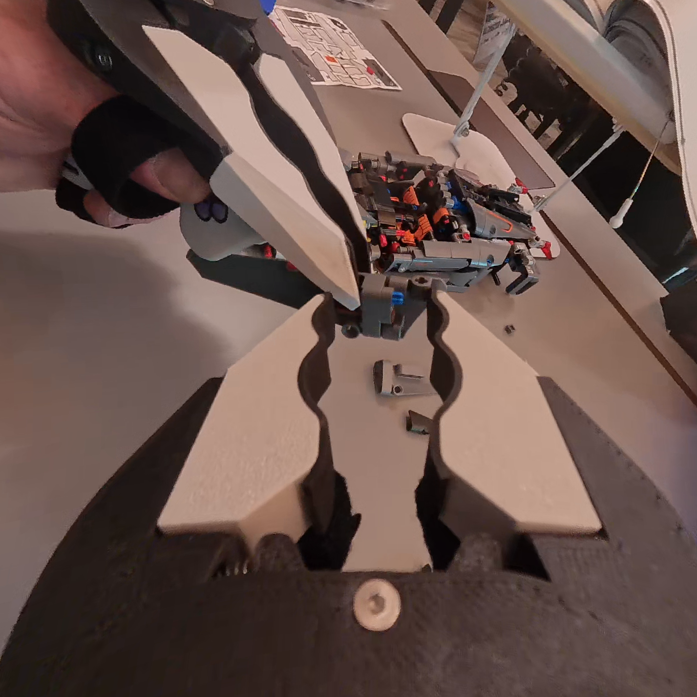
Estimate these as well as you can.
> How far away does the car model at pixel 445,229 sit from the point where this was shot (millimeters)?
Around 320 millimeters.
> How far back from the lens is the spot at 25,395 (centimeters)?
Around 19.6 centimeters.
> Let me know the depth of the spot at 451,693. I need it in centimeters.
Around 4.3 centimeters.
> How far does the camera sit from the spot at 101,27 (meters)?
Around 0.104 meters.
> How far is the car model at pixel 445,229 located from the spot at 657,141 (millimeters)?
Around 195 millimeters.
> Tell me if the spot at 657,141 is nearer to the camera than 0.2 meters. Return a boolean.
False
